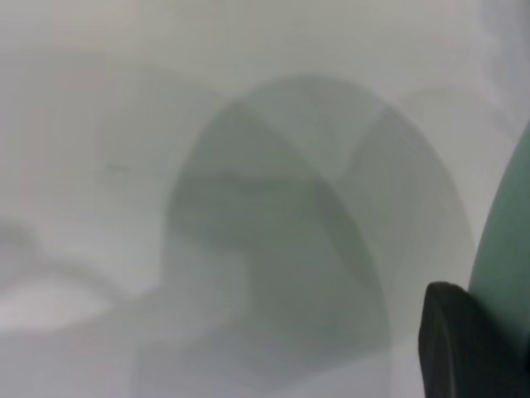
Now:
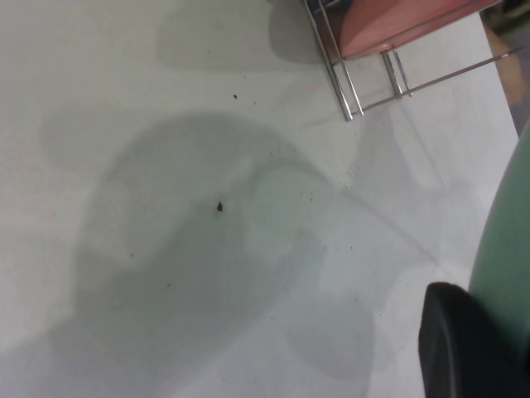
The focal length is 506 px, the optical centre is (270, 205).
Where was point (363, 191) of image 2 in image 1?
out of view
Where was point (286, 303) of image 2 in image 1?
out of view
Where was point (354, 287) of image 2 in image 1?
out of view
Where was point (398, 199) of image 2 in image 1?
out of view
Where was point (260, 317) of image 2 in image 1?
out of view
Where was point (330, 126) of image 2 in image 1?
out of view
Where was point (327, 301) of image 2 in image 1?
out of view
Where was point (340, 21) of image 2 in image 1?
out of view
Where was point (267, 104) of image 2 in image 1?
out of view
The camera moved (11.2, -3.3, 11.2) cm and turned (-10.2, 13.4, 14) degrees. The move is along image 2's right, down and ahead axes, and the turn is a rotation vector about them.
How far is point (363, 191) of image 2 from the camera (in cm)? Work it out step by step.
Match in image 1: out of view, so can't triangulate
Depth ~ 35.0 cm
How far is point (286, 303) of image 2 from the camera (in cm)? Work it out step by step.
Match in image 1: out of view, so can't triangulate
Depth ~ 27.4 cm
